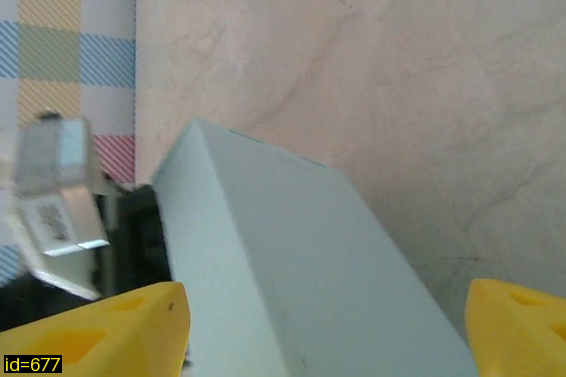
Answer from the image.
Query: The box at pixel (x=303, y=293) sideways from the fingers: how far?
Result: left 0.7 centimeters
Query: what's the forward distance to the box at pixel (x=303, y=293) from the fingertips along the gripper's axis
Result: 3.0 centimeters
